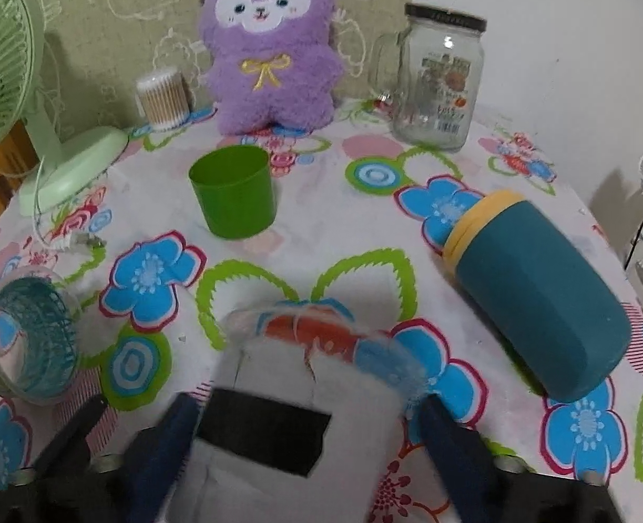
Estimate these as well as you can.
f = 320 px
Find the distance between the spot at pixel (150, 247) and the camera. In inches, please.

8.3

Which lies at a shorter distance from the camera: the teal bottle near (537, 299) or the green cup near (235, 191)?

teal bottle

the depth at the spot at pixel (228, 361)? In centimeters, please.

9.0

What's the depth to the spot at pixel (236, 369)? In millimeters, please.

87

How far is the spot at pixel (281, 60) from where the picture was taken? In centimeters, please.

26.1

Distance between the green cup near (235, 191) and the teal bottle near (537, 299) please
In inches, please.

6.7

